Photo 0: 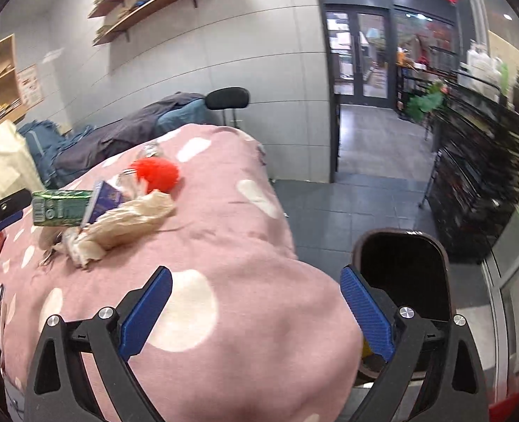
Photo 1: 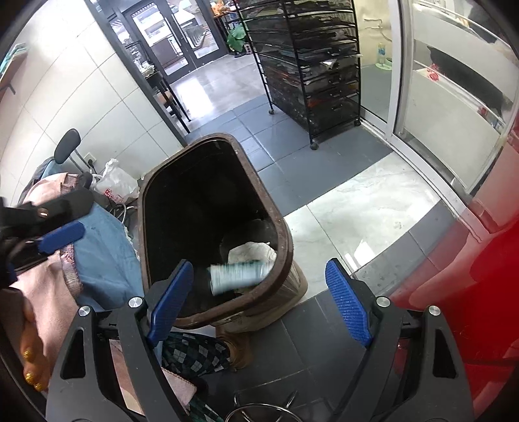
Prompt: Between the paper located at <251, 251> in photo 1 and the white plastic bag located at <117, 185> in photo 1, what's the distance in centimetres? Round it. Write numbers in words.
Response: one hundred fourteen centimetres

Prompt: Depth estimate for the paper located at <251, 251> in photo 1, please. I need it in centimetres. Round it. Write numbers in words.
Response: forty-seven centimetres

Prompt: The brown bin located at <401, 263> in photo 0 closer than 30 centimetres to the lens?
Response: no

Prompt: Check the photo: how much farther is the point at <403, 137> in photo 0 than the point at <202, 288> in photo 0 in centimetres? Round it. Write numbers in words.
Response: two hundred fourteen centimetres

